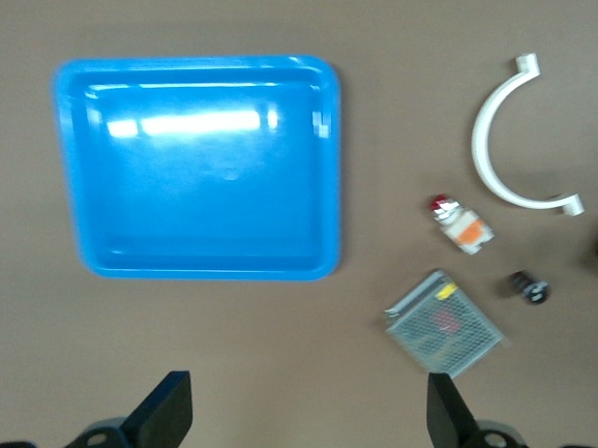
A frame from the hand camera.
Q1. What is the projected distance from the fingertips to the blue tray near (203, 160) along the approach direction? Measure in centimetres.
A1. 35.3 centimetres

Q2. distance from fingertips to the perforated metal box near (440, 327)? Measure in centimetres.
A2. 37.6 centimetres

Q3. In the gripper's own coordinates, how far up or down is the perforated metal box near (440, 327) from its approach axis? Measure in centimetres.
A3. down by 7.4 centimetres

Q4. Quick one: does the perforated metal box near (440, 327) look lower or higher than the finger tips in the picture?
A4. higher

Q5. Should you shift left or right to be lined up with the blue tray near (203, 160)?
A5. left

